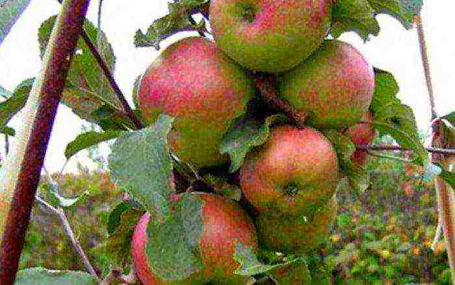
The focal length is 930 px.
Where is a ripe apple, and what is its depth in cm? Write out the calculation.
Pixel: (195, 97)
Endpoints: (184, 38), (208, 166)
Span in the image = √((208 - 184)² + (166 - 38)²) = 130 px
Actual span ≈ 8.4 cm
Distance = focal length · actual span / span in the image = 930 · 8.4 / 130 = 60.1 cm
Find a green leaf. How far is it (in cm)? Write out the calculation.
Pixel: (85, 73)
Endpoints: (54, 15), (95, 122)
Span in the image = √((95 - 54)² + (122 - 15)²) = 115 px
Actual span ≈ 8.2 cm
Distance = focal length · actual span / span in the image = 930 · 8.2 / 115 = 66.3 cm
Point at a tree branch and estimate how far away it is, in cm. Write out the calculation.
Pixel: (69, 234)
Endpoints: (37, 195), (97, 278)
Span in the image = √((97 - 37)² + (278 - 195)²) = 102 px
Actual span ≈ 8.8 cm
Distance = focal length · actual span / span in the image = 930 · 8.8 / 102 = 80.2 cm
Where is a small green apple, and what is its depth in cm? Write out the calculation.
Pixel: (330, 86)
Endpoints: (283, 97), (374, 74)
Span in the image = √((374 - 283)² + (97 - 74)²) = 94 px
Actual span ≈ 6.2 cm
Distance = focal length · actual span / span in the image = 930 · 6.2 / 94 = 61.3 cm
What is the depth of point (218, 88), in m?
0.599
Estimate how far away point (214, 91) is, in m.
0.599
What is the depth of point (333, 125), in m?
0.618
